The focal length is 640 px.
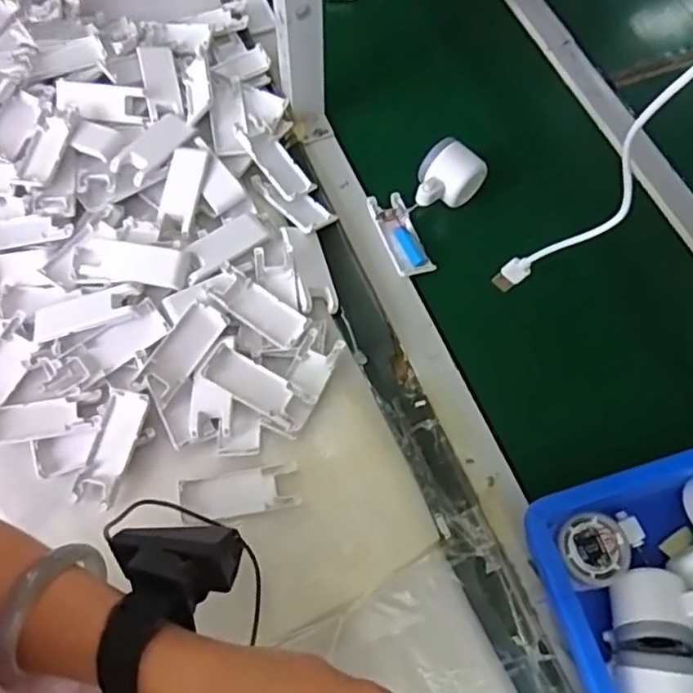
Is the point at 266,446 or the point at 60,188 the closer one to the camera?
the point at 266,446

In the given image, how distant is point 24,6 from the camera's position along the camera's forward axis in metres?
0.776

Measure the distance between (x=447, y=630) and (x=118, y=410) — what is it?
1.123 feet

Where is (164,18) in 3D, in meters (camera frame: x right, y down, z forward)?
(-0.223, -0.402, 0.784)

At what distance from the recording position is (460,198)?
70.4cm

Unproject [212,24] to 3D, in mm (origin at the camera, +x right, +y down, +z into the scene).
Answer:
(-162, -387, 770)

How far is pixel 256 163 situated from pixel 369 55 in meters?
0.290

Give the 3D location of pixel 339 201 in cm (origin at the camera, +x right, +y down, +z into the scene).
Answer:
(-0.8, -16.0, 70.4)

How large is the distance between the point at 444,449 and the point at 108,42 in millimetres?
599

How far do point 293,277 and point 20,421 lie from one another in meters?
0.286

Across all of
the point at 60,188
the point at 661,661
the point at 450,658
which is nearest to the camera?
the point at 661,661

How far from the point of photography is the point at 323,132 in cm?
74.5

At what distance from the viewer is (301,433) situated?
0.581 metres

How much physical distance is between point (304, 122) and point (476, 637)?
1.829 feet

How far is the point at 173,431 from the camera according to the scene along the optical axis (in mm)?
574

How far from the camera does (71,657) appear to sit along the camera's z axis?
345mm

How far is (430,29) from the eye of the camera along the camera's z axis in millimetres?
845

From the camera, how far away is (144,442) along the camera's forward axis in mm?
575

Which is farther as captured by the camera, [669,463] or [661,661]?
[669,463]

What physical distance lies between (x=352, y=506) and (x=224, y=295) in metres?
0.231

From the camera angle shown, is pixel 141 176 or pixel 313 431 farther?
pixel 141 176

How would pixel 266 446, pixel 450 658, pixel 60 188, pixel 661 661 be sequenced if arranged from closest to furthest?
pixel 661 661
pixel 450 658
pixel 266 446
pixel 60 188

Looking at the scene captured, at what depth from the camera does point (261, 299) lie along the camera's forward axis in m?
0.620
